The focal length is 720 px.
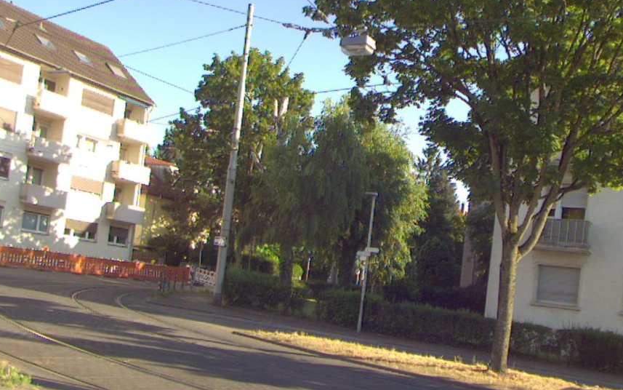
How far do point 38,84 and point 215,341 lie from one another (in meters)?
33.9

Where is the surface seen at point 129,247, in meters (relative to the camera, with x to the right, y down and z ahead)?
(-12.86, 3.65, 51.58)

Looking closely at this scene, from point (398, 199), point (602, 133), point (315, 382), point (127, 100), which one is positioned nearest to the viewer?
point (315, 382)

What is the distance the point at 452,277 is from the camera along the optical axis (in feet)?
154

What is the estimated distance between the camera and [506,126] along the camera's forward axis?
46.4 feet

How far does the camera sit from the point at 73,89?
4756 cm

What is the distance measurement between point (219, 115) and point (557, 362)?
26333 mm

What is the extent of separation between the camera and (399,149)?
36.1m

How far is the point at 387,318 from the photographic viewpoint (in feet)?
78.2

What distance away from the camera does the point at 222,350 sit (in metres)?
14.6

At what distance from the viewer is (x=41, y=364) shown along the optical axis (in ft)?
32.0

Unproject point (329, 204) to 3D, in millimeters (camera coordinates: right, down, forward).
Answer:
(790, 376, 29408)

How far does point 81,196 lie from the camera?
158 feet

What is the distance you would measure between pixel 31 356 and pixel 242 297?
16815 millimetres

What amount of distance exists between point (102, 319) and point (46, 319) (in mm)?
2317

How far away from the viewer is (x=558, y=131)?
1612cm

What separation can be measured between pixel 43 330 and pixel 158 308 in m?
10.9

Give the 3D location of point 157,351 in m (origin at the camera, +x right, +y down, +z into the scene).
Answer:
(-2.76, 2.71, 12.84)

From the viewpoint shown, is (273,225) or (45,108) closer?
(273,225)

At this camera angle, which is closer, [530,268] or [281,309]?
[530,268]

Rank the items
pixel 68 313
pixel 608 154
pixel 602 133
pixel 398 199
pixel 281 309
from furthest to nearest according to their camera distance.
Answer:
pixel 398 199 → pixel 281 309 → pixel 68 313 → pixel 602 133 → pixel 608 154

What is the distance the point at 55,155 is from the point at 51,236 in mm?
5024
